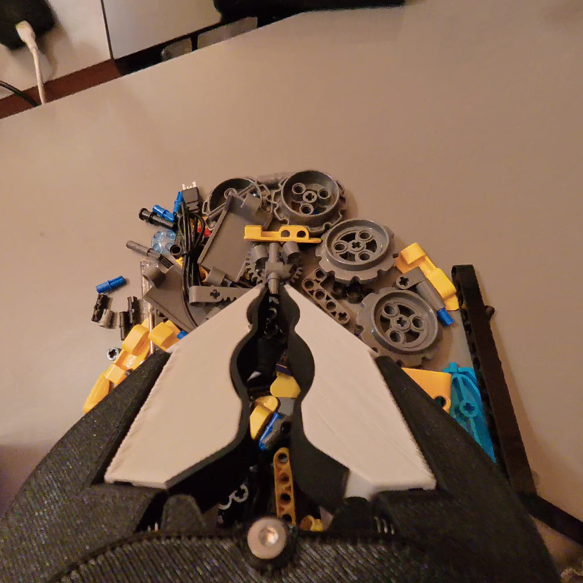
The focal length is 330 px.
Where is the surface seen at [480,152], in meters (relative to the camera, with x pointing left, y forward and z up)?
(-0.103, 0.201, 0.075)

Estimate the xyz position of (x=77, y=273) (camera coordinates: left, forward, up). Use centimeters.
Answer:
(13.0, 19.6, 1.0)

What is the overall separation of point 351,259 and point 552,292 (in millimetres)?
97

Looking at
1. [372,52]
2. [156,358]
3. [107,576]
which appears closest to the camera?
[107,576]

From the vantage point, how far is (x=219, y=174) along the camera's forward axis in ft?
0.696

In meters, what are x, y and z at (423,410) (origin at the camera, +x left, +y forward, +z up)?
(-0.031, 0.078, -0.029)

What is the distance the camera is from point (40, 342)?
18.1cm

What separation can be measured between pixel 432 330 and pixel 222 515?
0.124 metres

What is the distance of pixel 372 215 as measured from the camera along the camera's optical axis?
193 millimetres

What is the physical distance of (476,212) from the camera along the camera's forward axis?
0.188 m

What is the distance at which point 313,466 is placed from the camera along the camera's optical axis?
0.066m

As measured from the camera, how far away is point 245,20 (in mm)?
262

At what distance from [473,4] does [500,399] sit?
247 millimetres

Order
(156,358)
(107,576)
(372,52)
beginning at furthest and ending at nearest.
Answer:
(372,52), (156,358), (107,576)

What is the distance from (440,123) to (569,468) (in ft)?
0.614

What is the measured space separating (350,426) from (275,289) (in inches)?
3.37

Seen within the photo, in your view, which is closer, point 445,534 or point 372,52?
point 445,534

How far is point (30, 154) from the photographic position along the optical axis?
0.232 m

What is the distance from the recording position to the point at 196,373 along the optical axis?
0.086m

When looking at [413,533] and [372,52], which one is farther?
[372,52]

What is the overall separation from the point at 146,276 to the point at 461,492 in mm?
154

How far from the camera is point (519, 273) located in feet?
0.571
